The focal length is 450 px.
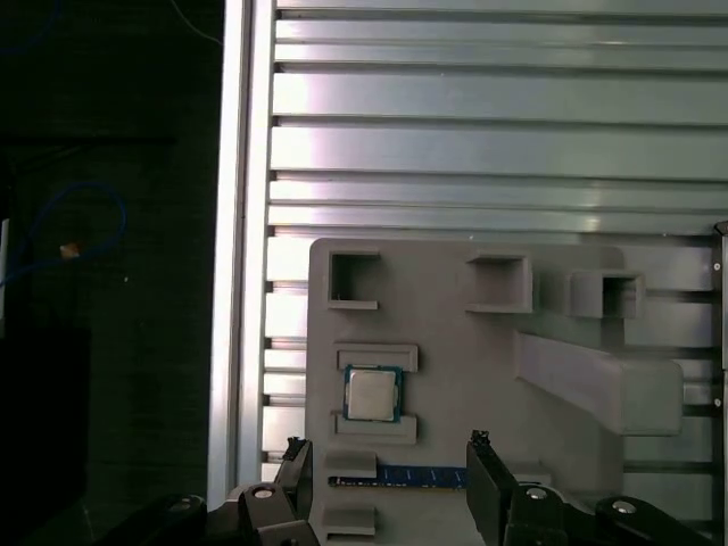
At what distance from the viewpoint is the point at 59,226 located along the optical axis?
1200 mm

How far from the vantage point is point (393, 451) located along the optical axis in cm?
30.7

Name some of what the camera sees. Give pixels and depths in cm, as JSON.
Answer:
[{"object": "cpu", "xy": [372, 394], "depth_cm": 29.5}]

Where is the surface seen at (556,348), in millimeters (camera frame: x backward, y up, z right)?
(-241, -38, 103)

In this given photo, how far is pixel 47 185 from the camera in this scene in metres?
1.21

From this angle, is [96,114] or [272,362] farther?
[96,114]

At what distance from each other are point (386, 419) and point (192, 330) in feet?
3.29

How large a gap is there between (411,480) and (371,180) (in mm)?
205

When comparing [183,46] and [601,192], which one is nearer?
[601,192]

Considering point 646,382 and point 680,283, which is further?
point 680,283

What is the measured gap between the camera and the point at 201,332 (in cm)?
118.0

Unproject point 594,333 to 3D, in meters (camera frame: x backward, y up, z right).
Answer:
(-0.308, -0.038, 0.159)

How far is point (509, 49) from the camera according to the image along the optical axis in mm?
323

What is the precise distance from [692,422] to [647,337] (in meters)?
0.07

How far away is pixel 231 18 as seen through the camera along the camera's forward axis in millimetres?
327

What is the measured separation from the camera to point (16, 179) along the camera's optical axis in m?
1.19

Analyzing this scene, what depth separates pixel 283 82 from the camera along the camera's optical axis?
0.33m

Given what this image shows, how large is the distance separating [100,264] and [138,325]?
7.69 inches
